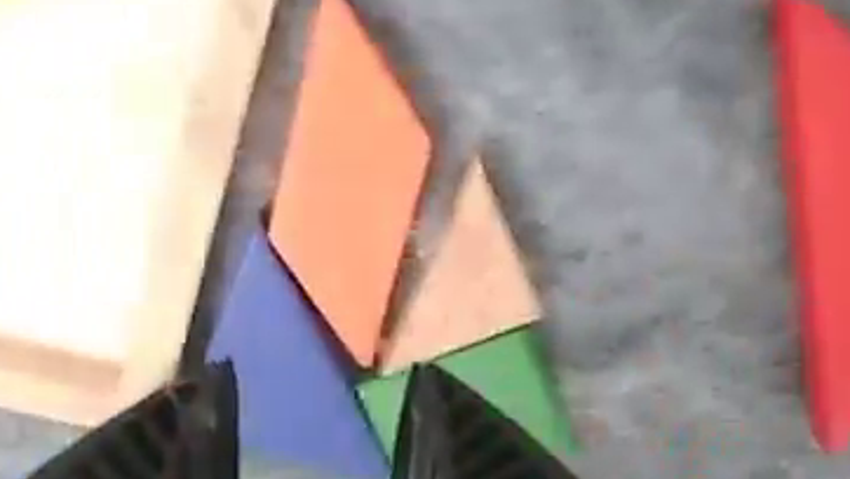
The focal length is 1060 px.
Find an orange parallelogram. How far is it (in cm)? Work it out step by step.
Location: (351, 172)
Edge pixels: (284, 159), (424, 191)
Span in the image = √((424 − 284)² + (191 − 159)²) = 144 px
Actual span ≈ 2.6 cm
Distance = focal length × actual span / span in the image = 1060 × 2.6 / 144 = 19.1 cm
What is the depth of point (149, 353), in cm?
20.7
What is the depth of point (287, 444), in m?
0.217
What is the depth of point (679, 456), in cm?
22.4
